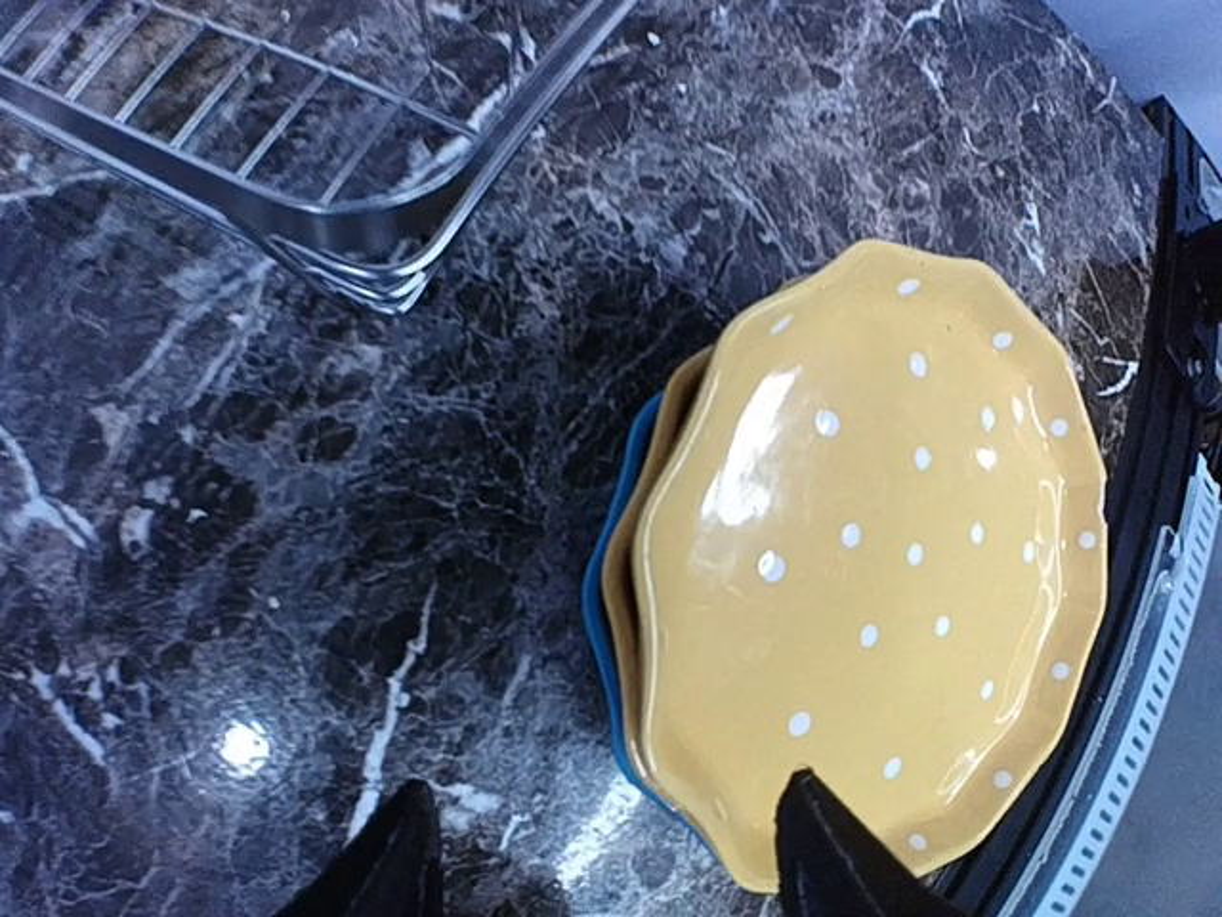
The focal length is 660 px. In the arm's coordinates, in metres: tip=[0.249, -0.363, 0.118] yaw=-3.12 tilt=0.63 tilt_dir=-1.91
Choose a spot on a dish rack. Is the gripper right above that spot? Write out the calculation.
Dish rack: at (197, 106)
Spot straight below the gripper: (525, 693)
Offset right in the picture ~ -0.129 m
Offset up in the picture ~ 0.203 m
Picture right, in the arm's axes = (cos(yaw), sin(yaw)) = (cos(-3.12), sin(-3.12)) = (-1.000, -0.022)
Picture up, in the arm's axes = (-sin(yaw), cos(yaw)) = (0.022, -1.000)
Move = offset right * picture right + offset up * picture up = -0.129 * (-1.000, -0.022) + 0.203 * (0.022, -1.000) = (0.133, -0.200) m
Goal = tip + move = (0.249, -0.363) + (0.133, -0.200) = (0.382, -0.563) m
Length of the move = sqrt(0.133**2 + (-0.200)**2) = 0.240 m
Lined up (within 0.02 m)? 0.240 >= 0.02, so no
